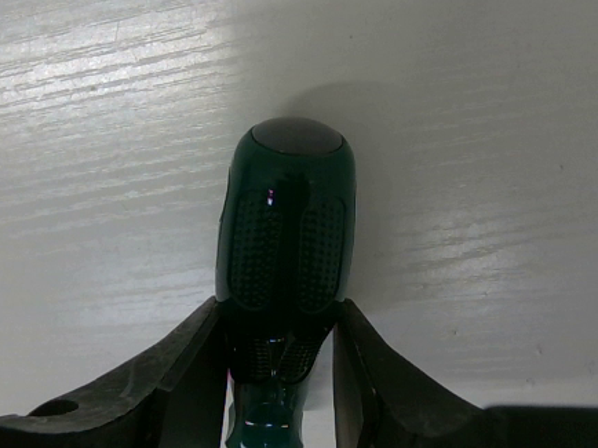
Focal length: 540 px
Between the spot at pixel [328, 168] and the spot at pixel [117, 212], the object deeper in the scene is the spot at pixel [117, 212].
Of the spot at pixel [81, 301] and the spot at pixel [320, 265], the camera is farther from the spot at pixel [81, 301].
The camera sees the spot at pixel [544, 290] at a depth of 14.1 centimetres.
